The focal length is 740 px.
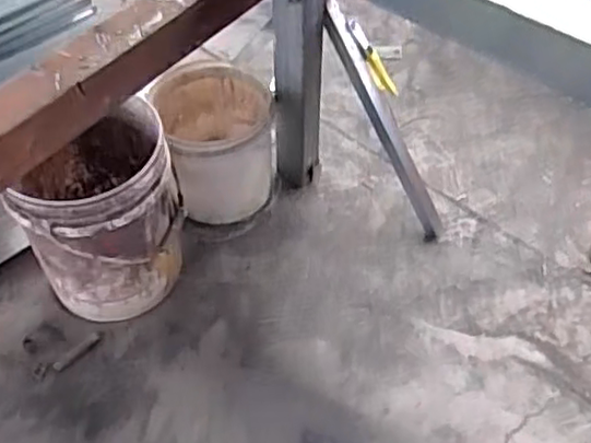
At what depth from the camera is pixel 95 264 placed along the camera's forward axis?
1.312 metres

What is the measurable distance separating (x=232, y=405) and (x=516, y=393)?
0.515 metres

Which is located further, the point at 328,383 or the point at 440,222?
the point at 440,222

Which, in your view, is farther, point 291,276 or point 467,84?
point 467,84

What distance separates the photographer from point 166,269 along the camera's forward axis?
1.440 m

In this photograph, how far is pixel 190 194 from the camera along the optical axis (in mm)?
1540

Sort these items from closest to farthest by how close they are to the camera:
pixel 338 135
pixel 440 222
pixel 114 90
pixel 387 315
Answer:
pixel 114 90 → pixel 387 315 → pixel 440 222 → pixel 338 135

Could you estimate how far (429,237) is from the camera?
1.584 metres

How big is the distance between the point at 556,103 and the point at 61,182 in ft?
3.789

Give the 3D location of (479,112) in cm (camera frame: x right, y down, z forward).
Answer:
(45.3, -27.2, 182.3)

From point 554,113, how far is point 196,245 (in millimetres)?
897

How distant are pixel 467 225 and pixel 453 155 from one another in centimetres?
22.1

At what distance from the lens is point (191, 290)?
153.1 centimetres

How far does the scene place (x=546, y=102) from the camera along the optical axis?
5.814 ft

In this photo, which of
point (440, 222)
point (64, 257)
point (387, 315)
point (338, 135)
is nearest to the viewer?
point (64, 257)

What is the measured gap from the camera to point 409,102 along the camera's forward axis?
1848 mm

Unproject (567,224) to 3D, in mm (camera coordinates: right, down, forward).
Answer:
(574, 5, 1571)

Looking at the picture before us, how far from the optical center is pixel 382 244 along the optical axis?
1.580 meters

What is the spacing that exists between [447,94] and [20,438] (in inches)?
49.31

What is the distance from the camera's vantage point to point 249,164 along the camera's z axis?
1520 millimetres

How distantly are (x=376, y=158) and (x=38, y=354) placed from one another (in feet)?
2.858

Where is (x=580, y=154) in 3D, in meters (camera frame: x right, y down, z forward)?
(0.646, -0.153, 1.682)

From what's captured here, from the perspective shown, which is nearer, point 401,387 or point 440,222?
point 401,387
